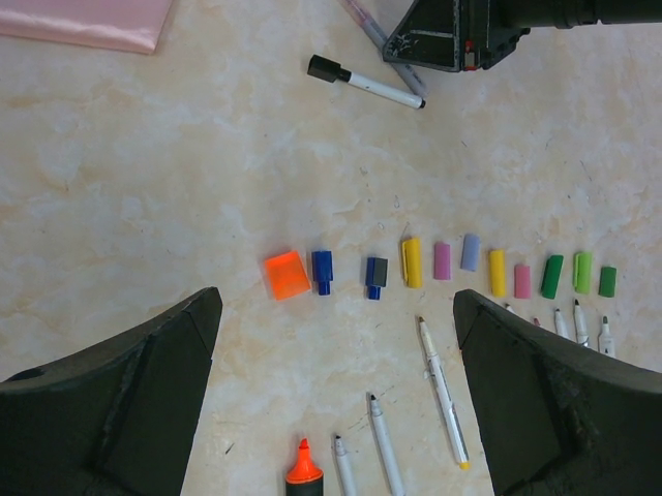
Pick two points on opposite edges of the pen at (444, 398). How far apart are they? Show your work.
Physical span: about 13.2 cm
Edges: (421, 318), (465, 469)
Span in pixels = sqrt((465 - 421)^2 + (469 - 318)^2) = 157 px
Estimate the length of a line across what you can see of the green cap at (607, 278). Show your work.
Physical span: about 3.1 cm
Edges: (607, 267), (607, 297)
Span in pixels = 297 - 267 = 30 px
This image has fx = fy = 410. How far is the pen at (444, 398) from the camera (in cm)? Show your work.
Distance from the camera = focal length * physical span / span in pixels = 410 * 13.2 / 157 = 34.5 cm
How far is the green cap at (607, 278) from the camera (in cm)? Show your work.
Distance from the camera = focal length * physical span / span in pixels = 410 * 3.1 / 30 = 42.4 cm
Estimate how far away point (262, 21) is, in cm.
31.2
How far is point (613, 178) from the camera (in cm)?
43.0
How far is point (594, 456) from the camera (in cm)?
6.8
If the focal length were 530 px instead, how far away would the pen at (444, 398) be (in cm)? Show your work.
Distance from the camera = focal length * physical span / span in pixels = 530 * 13.2 / 157 = 44.6 cm
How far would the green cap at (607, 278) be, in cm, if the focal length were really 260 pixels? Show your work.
Distance from the camera = focal length * physical span / span in pixels = 260 * 3.1 / 30 = 26.9 cm
